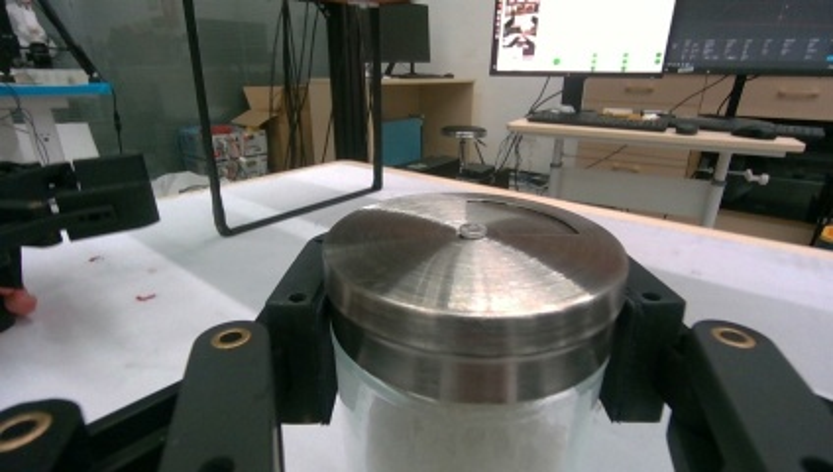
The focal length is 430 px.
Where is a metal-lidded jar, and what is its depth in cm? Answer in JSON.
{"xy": [476, 280], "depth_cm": 7.2}
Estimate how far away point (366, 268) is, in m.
0.075
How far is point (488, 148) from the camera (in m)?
3.575
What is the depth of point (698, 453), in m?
0.068
